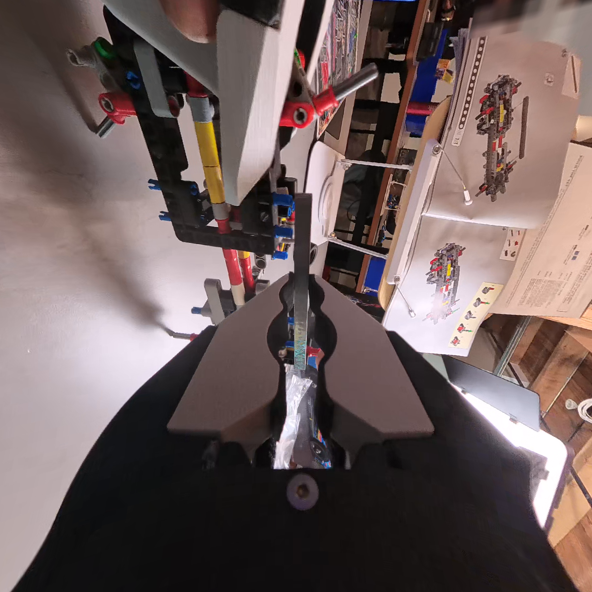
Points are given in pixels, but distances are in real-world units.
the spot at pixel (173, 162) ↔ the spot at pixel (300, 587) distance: 14.5 centimeters
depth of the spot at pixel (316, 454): 60.9 centimeters
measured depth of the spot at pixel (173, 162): 12.5 centimeters
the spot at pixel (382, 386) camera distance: 7.3 centimeters
